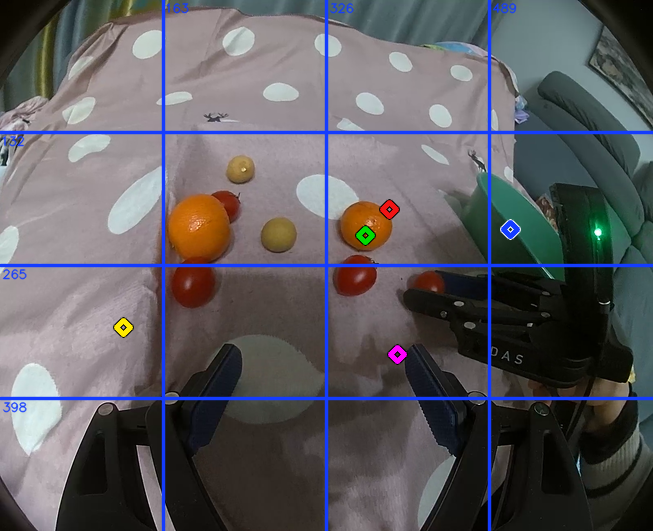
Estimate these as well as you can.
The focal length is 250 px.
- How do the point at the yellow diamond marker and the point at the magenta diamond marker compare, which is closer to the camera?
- The point at the yellow diamond marker
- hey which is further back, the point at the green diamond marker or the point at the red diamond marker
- The point at the red diamond marker
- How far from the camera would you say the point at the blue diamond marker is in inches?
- Approximately 7.1 in
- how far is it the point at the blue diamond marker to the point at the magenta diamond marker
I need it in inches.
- Approximately 6.1 in
